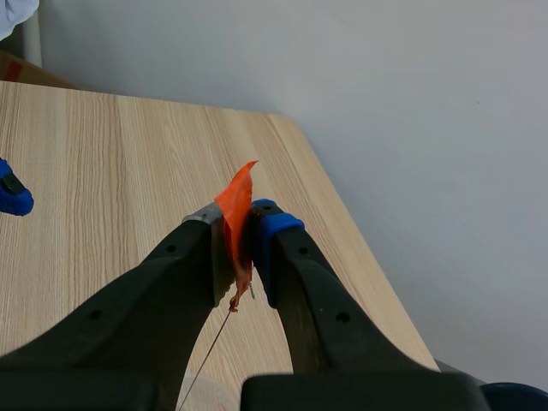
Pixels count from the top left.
[INFO] estimated depth of the spot at pixel [467, 253] (centimeters): 95.8
[INFO] the spot at pixel [169, 44] depth (from camera) (centimeters): 75.7
[INFO] farther object (the spot at pixel [425, 261] | the spot at pixel [26, 271]): spot at pixel [425, 261]
[INFO] farther from lens, the spot at pixel [425, 128] or the spot at pixel [277, 360]: spot at pixel [425, 128]
